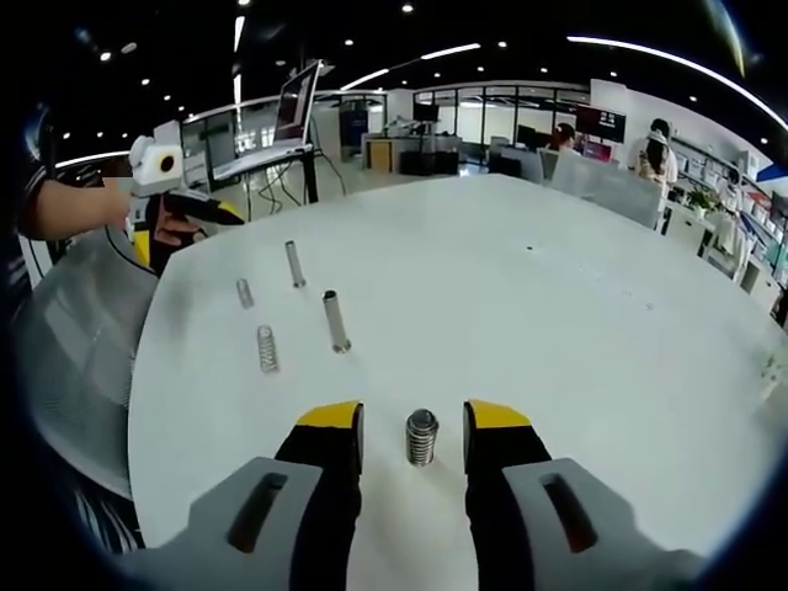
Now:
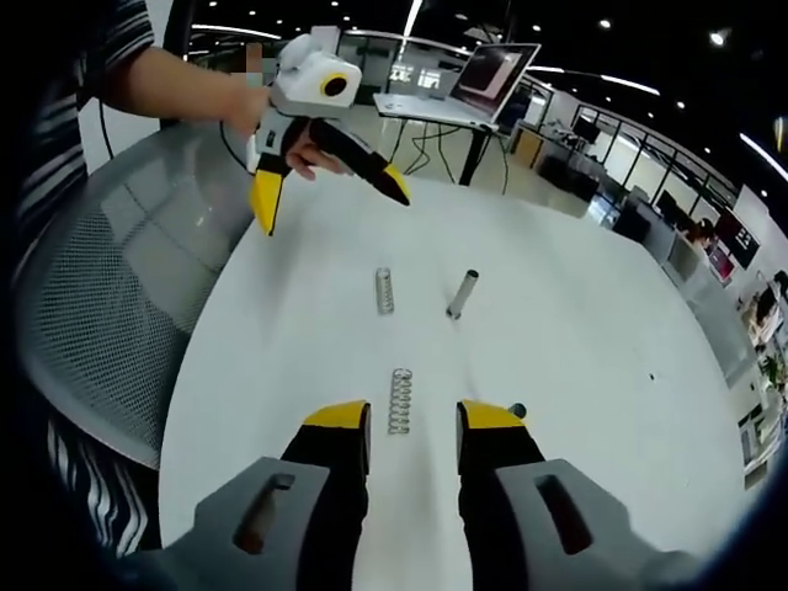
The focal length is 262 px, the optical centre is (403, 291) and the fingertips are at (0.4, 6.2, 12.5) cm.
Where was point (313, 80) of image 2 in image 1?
[152, 165]
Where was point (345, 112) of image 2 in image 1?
[181, 181]
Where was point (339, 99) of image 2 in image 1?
[173, 172]
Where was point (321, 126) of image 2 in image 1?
[170, 197]
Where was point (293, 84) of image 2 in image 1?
[141, 173]
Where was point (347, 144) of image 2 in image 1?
[190, 203]
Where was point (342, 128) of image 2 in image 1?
[183, 192]
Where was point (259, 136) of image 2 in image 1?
[130, 216]
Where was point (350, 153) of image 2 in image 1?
[194, 208]
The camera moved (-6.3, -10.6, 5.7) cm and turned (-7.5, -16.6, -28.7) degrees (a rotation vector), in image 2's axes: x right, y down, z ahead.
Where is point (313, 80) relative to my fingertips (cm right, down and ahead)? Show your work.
Same point in image 1: (152, 165)
Lens distortion: too large to triangulate
Depth by eye ≈ 16.0 cm
Right of the camera ≈ -7.7 cm
Down from the camera ≈ -18.2 cm
From the fingertips = (right, down, depth) − fingertips = (-7.7, -18.2, 16.0) − (0.4, 6.2, 12.5) = (-8.1, -24.4, 3.5) cm
Between the fingers? no
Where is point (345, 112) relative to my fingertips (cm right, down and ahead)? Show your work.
Same point in image 1: (181, 181)
Lens distortion: too large to triangulate
Depth by eye ≈ 21.6 cm
Right of the camera ≈ -5.9 cm
Down from the camera ≈ -18.2 cm
From the fingertips = (right, down, depth) − fingertips = (-5.9, -18.2, 21.6) − (0.4, 6.2, 12.5) = (-6.3, -24.4, 9.1) cm
Between the fingers? no
